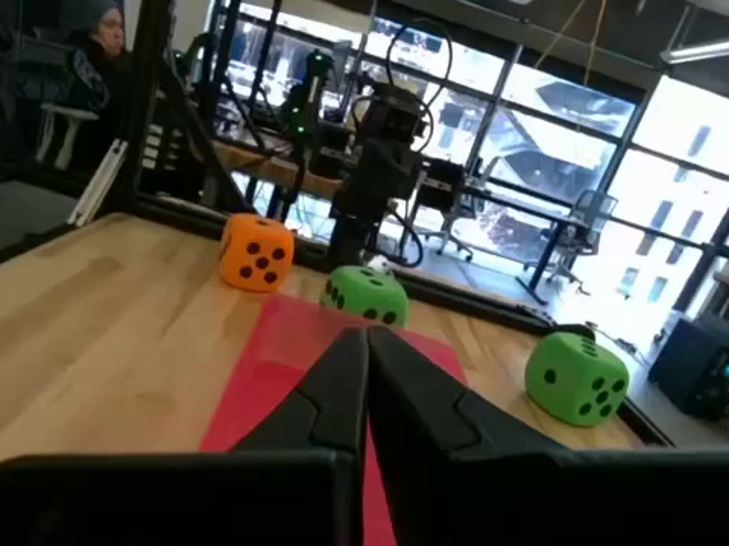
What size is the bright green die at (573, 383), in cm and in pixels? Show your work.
Actual size ≈ 9.4 cm
Opposite edges: (554, 416), (596, 344)
Apparent size = √((596 - 554)² + (416 - 344)²) = 83 px
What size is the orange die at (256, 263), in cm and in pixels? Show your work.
Actual size ≈ 9.1 cm
Opposite edges: (253, 291), (261, 218)
Apparent size = √((261 - 253)² + (291 - 218)²) = 73 px
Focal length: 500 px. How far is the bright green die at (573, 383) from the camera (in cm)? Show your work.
Depth = focal length · actual size / apparent size = 500 · 9.4 / 83 = 56.6 cm
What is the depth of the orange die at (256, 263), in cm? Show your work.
Depth = focal length · actual size / apparent size = 500 · 9.1 / 73 = 62.3 cm
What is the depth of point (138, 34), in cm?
69.0
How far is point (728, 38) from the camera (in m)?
3.879
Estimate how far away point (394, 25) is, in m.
4.260
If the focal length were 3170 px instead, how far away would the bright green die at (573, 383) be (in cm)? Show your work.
Depth = focal length · actual size / apparent size = 3170 · 9.4 / 83 = 359.0 cm
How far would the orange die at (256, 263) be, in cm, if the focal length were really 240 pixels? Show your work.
Depth = focal length · actual size / apparent size = 240 · 9.1 / 73 = 29.9 cm
